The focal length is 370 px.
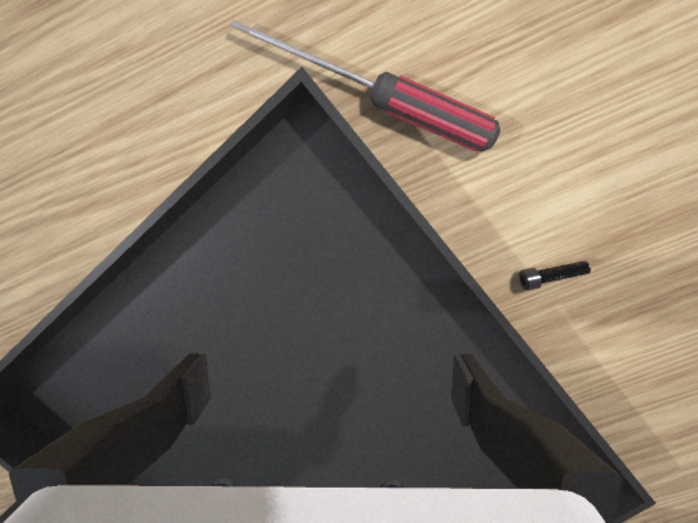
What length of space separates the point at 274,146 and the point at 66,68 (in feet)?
0.389

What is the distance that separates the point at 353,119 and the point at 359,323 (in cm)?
11.6

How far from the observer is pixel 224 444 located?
0.808ft

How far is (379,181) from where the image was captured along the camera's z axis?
0.666 ft

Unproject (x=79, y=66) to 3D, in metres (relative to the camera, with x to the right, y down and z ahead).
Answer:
(-0.144, -0.104, 0.198)

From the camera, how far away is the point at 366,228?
0.209m

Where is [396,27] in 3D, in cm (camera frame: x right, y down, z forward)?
(2.4, -11.9, 18.8)

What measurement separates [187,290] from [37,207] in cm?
9.9

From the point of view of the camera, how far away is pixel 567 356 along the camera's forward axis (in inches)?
8.89

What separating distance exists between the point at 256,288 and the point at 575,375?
0.663ft

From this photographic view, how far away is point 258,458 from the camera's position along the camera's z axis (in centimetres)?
24.8

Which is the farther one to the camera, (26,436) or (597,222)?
(26,436)

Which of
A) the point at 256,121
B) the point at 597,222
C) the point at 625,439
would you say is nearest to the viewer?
the point at 256,121

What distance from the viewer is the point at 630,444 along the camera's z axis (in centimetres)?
23.8

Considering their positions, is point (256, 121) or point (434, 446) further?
point (434, 446)

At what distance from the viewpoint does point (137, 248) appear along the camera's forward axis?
0.201 m

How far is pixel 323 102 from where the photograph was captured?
0.557 feet

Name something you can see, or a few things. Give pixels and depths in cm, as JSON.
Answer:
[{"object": "screwdriver", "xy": [409, 101], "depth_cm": 18.0}, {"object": "bolt", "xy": [551, 274], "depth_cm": 20.5}, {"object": "tray", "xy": [288, 326], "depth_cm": 22.5}]
